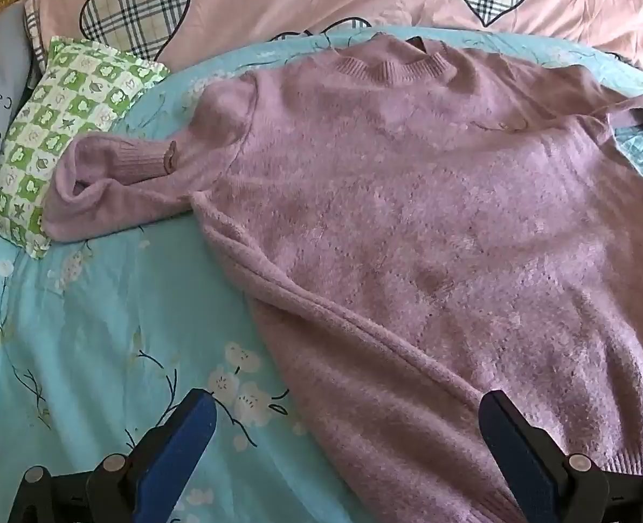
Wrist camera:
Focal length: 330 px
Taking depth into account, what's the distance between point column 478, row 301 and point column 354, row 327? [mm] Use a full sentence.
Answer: Taking depth into account, point column 478, row 301 and point column 354, row 327 are 91 mm apart.
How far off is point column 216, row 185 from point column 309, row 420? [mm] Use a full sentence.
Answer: As the crow flies, point column 309, row 420 to point column 216, row 185 is 231 mm.
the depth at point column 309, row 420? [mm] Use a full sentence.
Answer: From where the picture was taken, point column 309, row 420 is about 182 mm away.
